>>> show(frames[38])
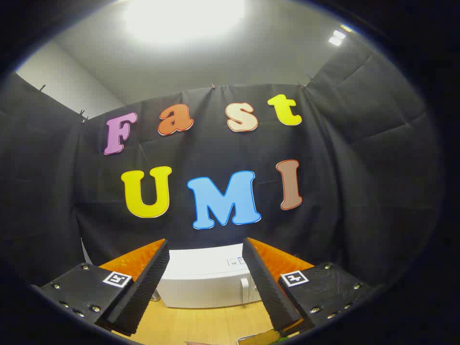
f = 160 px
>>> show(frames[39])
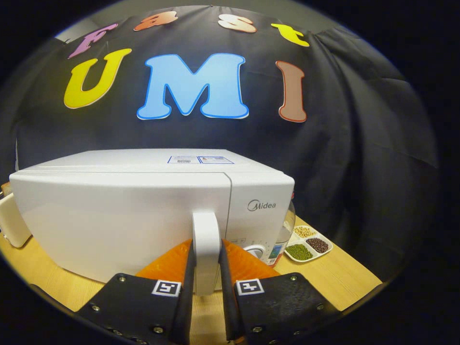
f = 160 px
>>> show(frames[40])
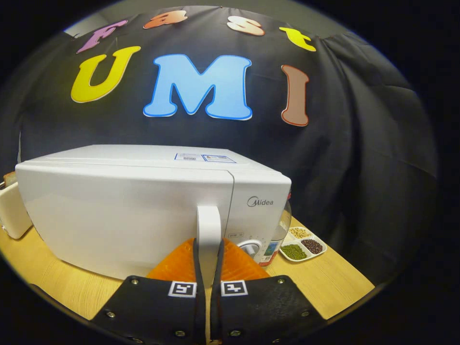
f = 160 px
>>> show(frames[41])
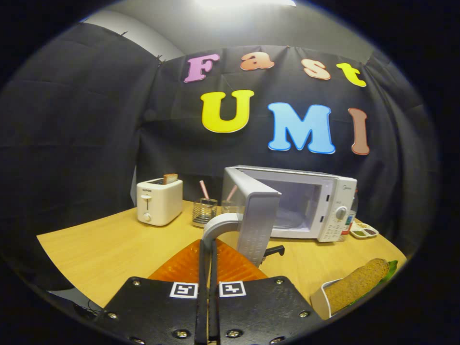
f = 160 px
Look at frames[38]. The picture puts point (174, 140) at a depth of 83.7 centimetres.
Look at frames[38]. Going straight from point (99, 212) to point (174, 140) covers 69.5 centimetres.
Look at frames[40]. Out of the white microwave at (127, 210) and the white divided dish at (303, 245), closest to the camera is the white microwave.
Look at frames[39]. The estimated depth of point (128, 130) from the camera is 40.5 centimetres.
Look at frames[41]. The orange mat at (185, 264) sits 8.8 centimetres from the camera.
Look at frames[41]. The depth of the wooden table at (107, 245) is 28.1 centimetres.
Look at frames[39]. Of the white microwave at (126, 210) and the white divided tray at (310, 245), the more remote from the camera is the white divided tray.
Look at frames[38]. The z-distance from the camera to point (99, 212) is 69.1 centimetres.
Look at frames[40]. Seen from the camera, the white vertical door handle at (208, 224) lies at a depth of 11.9 centimetres.
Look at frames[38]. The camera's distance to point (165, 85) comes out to 202.9 centimetres.
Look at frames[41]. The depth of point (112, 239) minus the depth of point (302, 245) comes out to -9.1 centimetres.
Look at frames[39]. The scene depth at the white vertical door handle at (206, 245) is 10.3 centimetres.
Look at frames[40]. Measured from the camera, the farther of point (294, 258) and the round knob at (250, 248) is point (294, 258).
